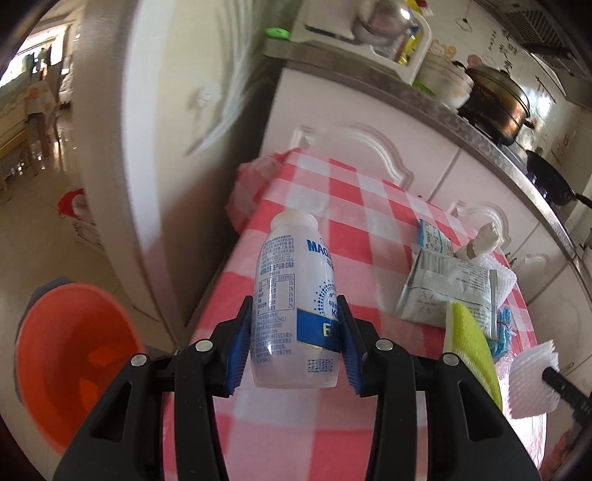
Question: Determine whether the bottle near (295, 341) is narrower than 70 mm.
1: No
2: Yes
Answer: 2

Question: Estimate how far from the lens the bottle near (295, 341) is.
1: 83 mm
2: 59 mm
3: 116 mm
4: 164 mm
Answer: 1

